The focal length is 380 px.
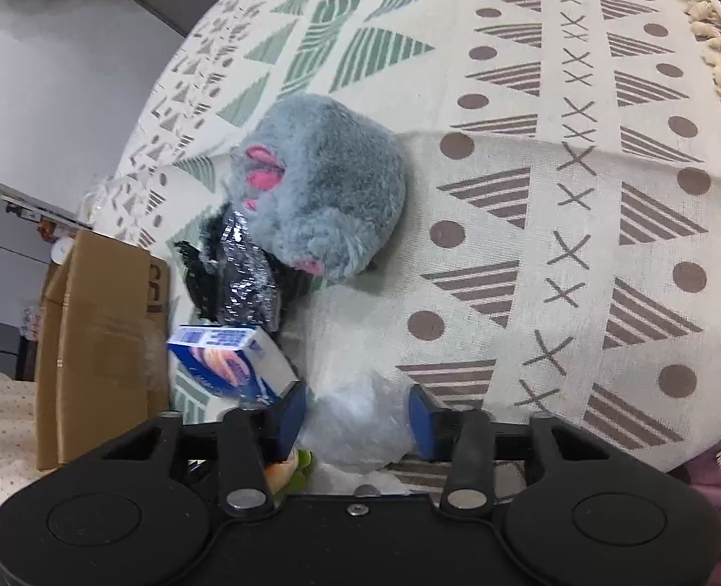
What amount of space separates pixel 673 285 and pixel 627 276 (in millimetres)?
24

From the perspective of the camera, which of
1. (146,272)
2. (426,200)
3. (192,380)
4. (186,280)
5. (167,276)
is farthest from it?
(167,276)

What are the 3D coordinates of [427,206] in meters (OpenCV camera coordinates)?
(0.034, -0.044, 0.188)

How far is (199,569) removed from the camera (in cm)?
3.8

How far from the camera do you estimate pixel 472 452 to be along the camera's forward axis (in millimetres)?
72

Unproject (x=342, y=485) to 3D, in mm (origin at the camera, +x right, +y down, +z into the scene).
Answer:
(-9, 96, 171)

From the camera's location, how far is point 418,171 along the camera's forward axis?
19.0 cm

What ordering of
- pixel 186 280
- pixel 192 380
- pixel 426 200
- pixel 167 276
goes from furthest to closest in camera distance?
pixel 167 276 > pixel 192 380 > pixel 186 280 > pixel 426 200

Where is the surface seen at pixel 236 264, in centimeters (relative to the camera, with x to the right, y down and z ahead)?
(-6.6, -1.5, 19.1)

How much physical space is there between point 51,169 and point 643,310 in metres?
1.595

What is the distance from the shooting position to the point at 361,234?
0.518ft

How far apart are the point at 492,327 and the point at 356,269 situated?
6.6 cm

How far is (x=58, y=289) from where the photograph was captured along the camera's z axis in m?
0.307

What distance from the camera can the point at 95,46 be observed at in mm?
960

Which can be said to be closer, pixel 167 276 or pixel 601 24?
pixel 601 24

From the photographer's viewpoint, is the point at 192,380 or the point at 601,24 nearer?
the point at 601,24

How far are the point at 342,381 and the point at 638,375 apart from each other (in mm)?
143

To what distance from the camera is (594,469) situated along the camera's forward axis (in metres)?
0.057

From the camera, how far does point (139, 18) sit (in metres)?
1.066

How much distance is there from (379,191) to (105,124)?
4.992 feet

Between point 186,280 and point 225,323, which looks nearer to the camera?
point 225,323

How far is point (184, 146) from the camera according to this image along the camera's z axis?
38.2cm

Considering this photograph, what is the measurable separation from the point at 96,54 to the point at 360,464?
1677 millimetres
